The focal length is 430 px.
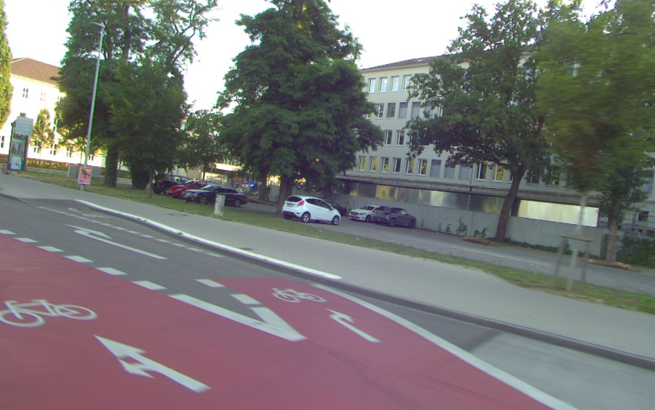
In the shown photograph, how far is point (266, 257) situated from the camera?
10.2 m

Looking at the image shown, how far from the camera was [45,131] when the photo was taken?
67435mm

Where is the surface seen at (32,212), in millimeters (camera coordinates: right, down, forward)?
(-8814, 202, 13780)

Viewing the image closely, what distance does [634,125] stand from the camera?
869 cm

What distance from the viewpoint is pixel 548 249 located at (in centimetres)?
2907

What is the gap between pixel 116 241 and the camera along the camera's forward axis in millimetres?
10226

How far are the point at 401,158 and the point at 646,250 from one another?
28543 millimetres

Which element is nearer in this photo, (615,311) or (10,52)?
(615,311)

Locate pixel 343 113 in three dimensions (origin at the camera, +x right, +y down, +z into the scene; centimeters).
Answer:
(98, -542, 2652)

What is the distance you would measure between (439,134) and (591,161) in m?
22.3

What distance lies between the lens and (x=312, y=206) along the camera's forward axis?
24.8m

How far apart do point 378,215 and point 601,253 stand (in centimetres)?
1606

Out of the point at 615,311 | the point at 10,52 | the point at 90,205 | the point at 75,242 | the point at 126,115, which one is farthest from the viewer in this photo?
the point at 10,52

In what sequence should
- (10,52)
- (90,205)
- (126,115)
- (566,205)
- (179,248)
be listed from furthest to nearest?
1. (10,52)
2. (566,205)
3. (126,115)
4. (90,205)
5. (179,248)

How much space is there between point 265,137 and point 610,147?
18421 millimetres

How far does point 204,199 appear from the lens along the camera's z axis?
3046 cm

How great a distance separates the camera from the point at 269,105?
1073 inches

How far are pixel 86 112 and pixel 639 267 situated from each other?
36.9 meters

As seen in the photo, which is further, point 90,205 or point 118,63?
point 118,63

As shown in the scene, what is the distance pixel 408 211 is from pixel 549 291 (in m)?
28.9

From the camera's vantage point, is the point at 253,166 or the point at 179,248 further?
the point at 253,166

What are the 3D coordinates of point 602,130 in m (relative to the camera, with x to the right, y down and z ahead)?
(5.94, -1.55, 8.90)

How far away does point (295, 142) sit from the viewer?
25.7m
